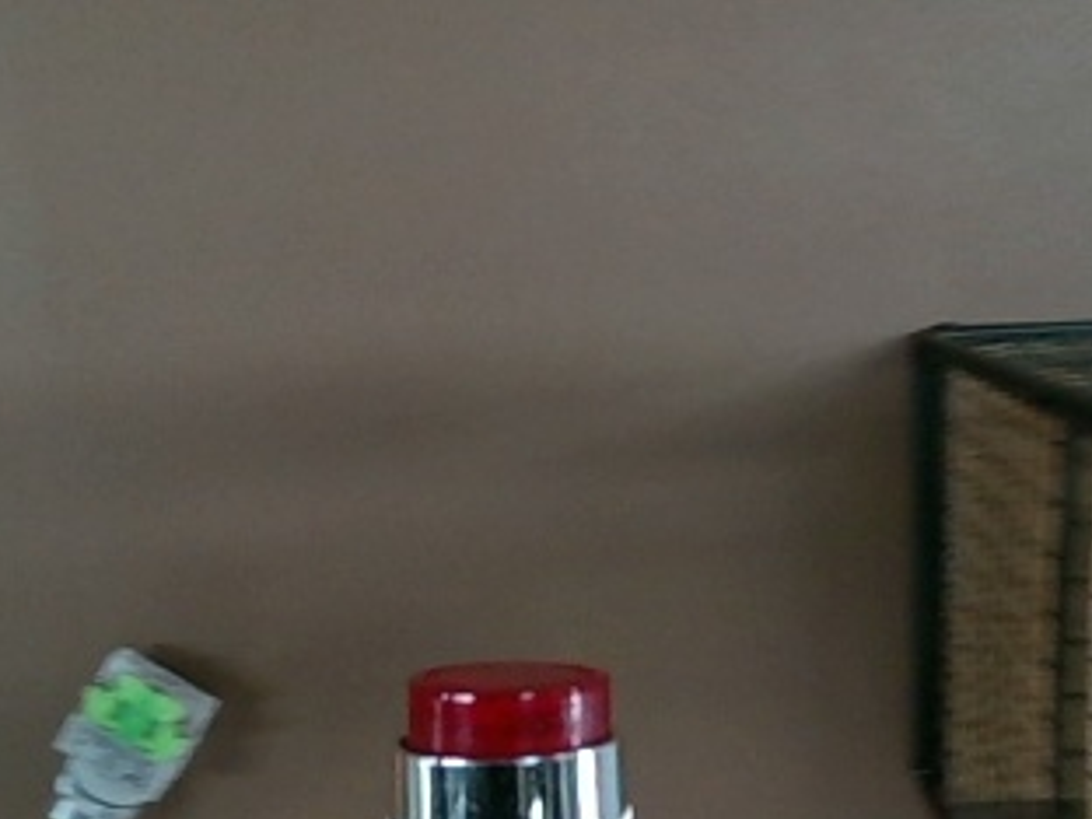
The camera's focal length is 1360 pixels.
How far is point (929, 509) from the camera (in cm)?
45.2
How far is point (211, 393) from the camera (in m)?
0.452
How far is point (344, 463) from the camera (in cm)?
45.5
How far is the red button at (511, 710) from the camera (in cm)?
15.3
